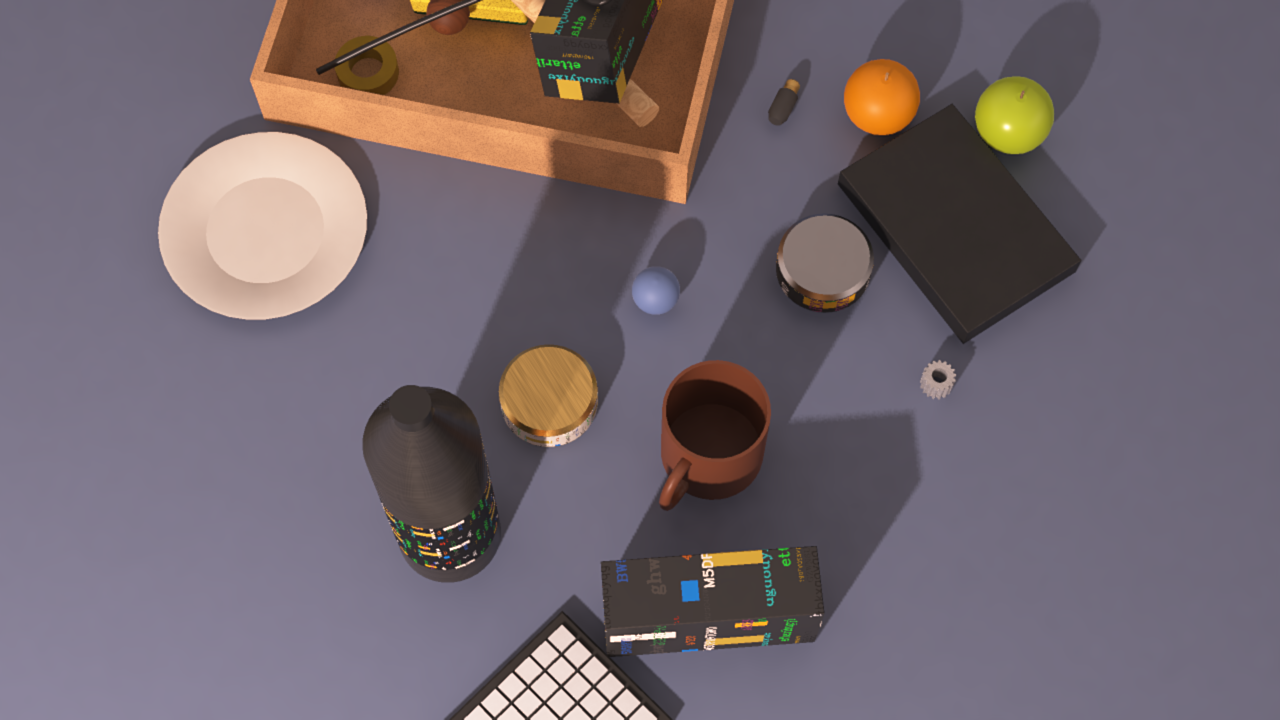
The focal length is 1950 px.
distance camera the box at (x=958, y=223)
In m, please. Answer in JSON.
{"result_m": 1.74}
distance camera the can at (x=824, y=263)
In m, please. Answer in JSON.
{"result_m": 1.72}
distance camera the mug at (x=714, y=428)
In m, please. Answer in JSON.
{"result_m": 1.69}
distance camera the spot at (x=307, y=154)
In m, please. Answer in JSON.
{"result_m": 1.78}
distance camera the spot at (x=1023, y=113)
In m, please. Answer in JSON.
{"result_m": 1.74}
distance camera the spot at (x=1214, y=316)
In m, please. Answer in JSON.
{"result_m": 1.74}
